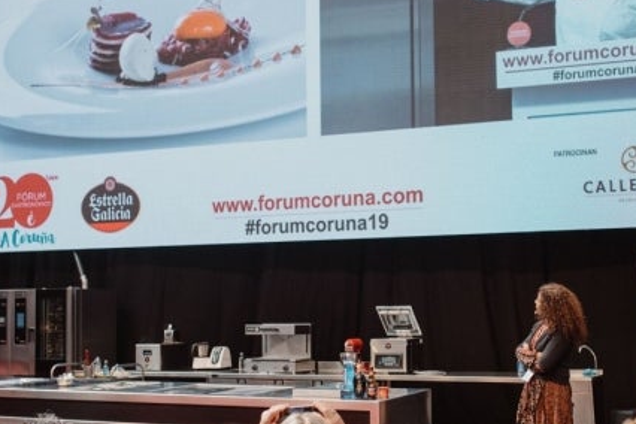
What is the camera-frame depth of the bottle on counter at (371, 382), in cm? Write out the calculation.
Edges: (370, 366), (373, 399)
Actual size parallel to the image plane: about 16.2 cm
Size in pixels = sqrt((373 - 370)^2 + (399 - 366)^2) = 33 px
Focal length: about 950 px
Depth = focal length * actual size / size in pixels = 950 * 16.2 / 33 = 466.4 cm
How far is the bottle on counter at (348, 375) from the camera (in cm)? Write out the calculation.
Edges: (349, 351), (348, 399)
Actual size parallel to the image plane: about 23.9 cm
Size in pixels = sqrt((349 - 348)^2 + (399 - 351)^2) = 48 px
Depth = focal length * actual size / size in pixels = 950 * 23.9 / 48 = 473.0 cm
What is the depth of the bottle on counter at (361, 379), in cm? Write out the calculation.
Edges: (360, 360), (360, 398)
Actual size parallel to the image plane: about 18.8 cm
Size in pixels = 398 - 360 = 38 px
Depth = focal length * actual size / size in pixels = 950 * 18.8 / 38 = 470.0 cm
